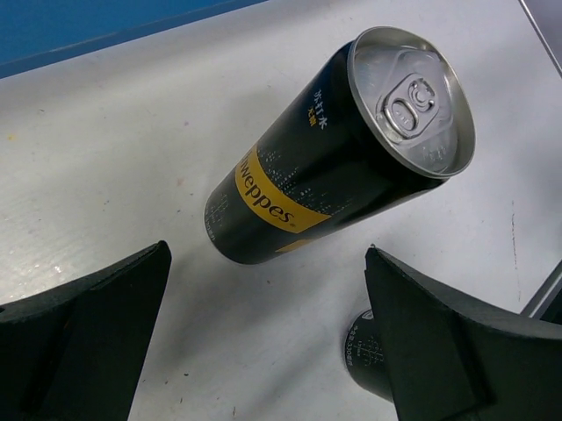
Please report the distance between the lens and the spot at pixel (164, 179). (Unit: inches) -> The camera sees the spot at pixel (164, 179) at a depth of 9 inches.
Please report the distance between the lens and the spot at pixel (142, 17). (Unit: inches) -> The camera sees the spot at pixel (142, 17) at a depth of 9 inches.
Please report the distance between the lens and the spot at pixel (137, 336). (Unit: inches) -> The camera sees the spot at pixel (137, 336) at a depth of 5 inches.
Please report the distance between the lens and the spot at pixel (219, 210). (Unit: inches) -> The camera sees the spot at pixel (219, 210) at a depth of 7 inches.
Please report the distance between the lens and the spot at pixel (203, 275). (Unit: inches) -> The camera sees the spot at pixel (203, 275) at a depth of 8 inches.
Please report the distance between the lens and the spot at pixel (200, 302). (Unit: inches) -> The camera sees the spot at pixel (200, 302) at a depth of 8 inches.
